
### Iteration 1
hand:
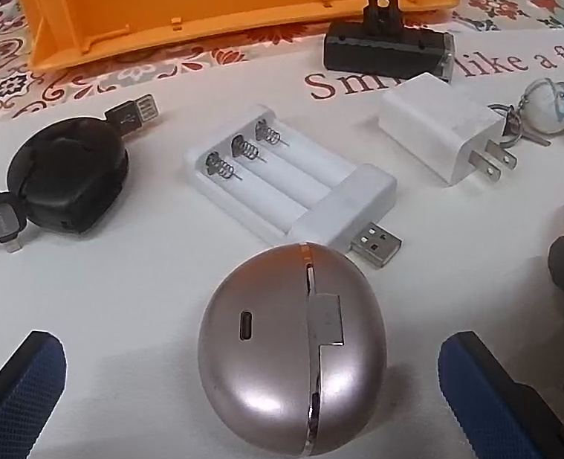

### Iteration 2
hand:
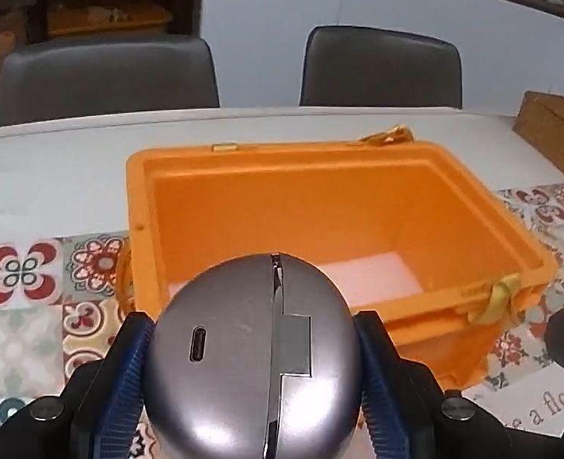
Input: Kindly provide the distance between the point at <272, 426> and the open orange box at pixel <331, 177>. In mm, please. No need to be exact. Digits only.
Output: 330
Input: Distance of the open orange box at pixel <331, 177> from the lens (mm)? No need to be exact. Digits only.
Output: 400
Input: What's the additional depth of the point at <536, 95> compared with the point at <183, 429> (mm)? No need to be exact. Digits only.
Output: 748
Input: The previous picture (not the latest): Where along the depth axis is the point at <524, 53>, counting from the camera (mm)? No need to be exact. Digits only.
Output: 256
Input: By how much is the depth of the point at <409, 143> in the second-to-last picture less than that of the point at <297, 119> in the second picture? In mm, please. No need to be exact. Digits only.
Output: 582
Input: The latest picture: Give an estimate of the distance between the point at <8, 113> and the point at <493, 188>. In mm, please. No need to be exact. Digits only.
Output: 798
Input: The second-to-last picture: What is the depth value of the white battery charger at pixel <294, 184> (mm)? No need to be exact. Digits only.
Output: 180
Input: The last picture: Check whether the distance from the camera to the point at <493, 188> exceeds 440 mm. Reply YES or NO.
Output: YES
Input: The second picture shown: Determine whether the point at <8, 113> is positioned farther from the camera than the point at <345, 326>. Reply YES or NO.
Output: YES
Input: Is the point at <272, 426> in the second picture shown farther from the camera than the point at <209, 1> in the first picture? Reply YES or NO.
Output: NO
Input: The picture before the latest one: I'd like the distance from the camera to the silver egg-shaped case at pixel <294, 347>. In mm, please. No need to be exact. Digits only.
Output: 113
